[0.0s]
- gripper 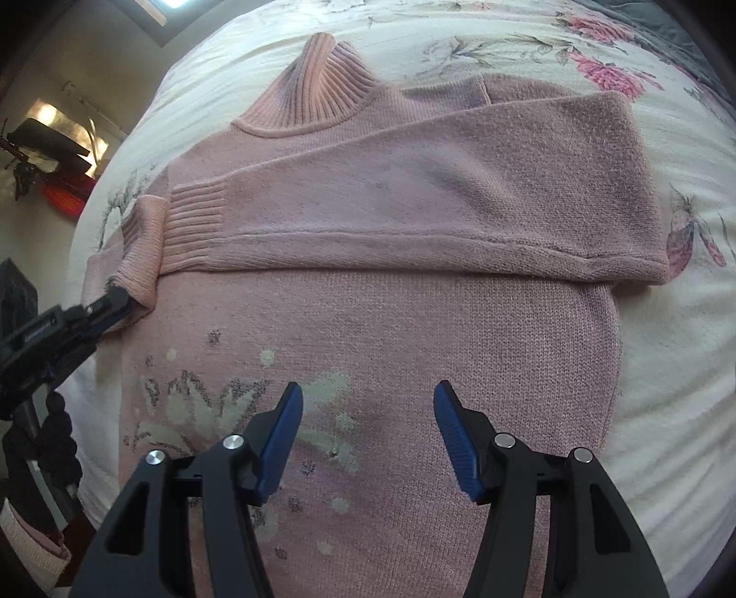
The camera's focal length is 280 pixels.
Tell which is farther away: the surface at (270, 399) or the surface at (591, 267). The surface at (270, 399)
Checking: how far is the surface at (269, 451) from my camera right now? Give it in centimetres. 7.6 cm
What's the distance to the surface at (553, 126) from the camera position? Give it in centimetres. 13.5 cm
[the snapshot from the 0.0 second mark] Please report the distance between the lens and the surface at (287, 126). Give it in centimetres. 22.8 cm
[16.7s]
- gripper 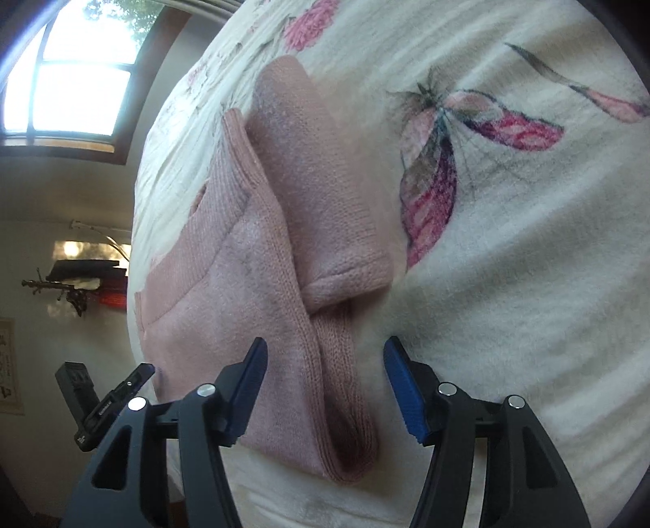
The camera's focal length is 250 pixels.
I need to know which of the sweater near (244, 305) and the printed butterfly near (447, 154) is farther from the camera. The sweater
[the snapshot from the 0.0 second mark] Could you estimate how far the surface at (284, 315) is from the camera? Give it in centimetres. 18.8 cm
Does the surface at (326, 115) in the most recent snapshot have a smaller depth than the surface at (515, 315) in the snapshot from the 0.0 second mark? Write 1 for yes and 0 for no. 1
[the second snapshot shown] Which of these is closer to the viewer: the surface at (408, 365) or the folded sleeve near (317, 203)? The surface at (408, 365)
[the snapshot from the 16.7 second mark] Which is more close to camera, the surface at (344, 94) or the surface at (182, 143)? The surface at (344, 94)
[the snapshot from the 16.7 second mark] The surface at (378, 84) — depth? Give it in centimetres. 9.9 cm
